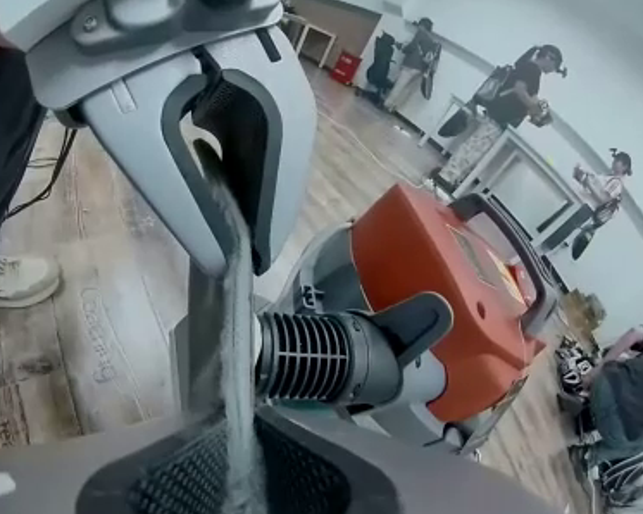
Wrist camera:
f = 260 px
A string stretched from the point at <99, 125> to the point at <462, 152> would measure 300.2 cm.
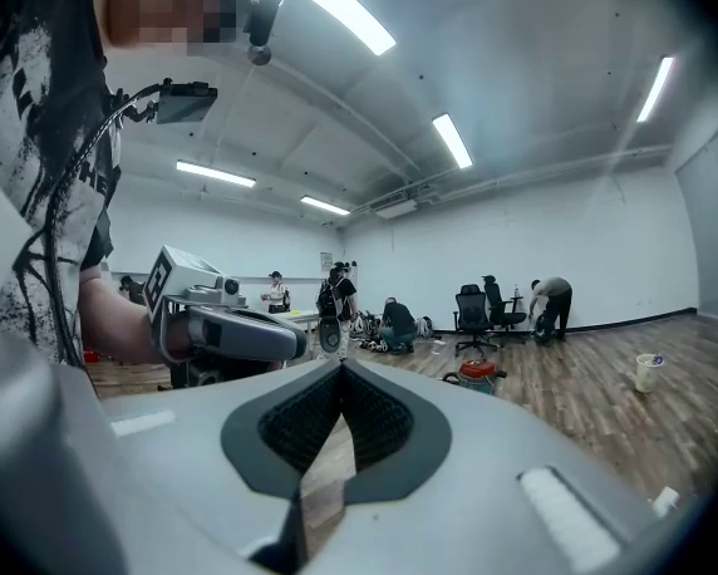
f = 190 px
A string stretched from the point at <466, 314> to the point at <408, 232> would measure 241.9 cm.
